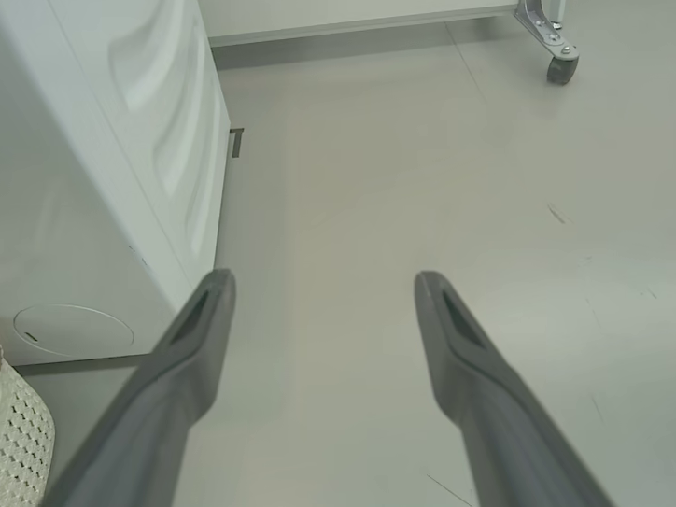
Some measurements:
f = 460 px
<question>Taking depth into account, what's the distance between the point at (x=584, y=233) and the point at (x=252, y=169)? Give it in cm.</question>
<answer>46.8</answer>
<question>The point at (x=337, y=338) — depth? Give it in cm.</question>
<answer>51.1</answer>
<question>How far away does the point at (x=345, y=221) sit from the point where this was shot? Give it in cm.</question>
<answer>62.4</answer>
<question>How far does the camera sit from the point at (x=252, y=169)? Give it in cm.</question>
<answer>70.7</answer>
